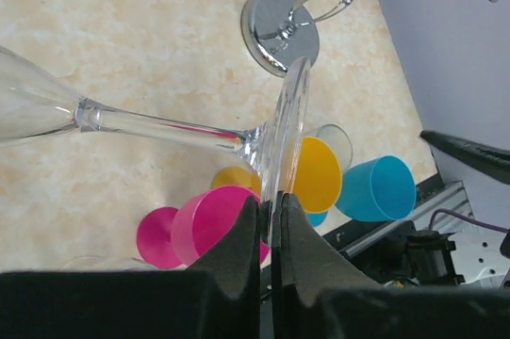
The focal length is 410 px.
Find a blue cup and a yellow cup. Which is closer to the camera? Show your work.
Blue cup: pixel (380, 204), depth ≈ 53.1 cm
Yellow cup: pixel (319, 176), depth ≈ 46.4 cm
Compare the depths: 46.4 < 53.1
Closer to the camera: yellow cup
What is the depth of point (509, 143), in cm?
79.8
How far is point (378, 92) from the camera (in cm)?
79.6
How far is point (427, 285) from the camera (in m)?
0.03
